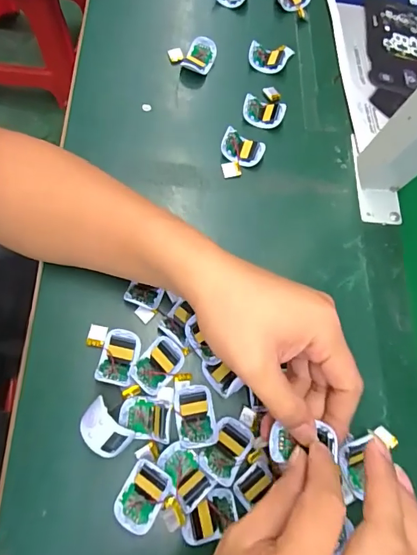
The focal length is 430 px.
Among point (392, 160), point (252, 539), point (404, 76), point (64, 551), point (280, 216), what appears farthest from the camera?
point (404, 76)

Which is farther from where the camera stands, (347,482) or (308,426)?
(347,482)

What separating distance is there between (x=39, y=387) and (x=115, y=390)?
6.5 cm

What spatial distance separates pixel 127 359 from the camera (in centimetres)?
36.7

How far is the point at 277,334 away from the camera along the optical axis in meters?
0.282

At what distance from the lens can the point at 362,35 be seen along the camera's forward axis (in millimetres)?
482

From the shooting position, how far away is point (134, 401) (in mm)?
358

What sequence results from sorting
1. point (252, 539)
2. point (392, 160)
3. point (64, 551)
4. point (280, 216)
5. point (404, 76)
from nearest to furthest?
point (252, 539)
point (64, 551)
point (392, 160)
point (280, 216)
point (404, 76)

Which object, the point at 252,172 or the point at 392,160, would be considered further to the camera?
the point at 252,172

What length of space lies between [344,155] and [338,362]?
0.239 metres

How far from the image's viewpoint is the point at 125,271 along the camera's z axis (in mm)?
334

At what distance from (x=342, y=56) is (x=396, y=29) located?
91 mm

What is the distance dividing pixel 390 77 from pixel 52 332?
1.468ft

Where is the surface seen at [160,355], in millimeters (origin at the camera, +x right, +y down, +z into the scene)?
(-40, 60, 369)

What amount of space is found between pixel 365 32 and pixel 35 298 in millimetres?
473

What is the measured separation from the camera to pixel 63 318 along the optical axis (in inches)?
15.28

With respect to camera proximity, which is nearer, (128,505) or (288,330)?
(288,330)

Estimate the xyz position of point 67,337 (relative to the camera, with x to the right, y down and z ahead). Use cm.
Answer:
(-12.4, 4.9, 38.5)

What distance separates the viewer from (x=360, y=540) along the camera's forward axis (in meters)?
0.245

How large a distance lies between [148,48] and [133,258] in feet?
0.970

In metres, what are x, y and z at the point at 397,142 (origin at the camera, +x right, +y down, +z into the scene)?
(0.158, -0.115, 0.357)

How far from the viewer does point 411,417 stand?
39.4 centimetres

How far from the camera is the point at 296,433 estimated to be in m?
0.303
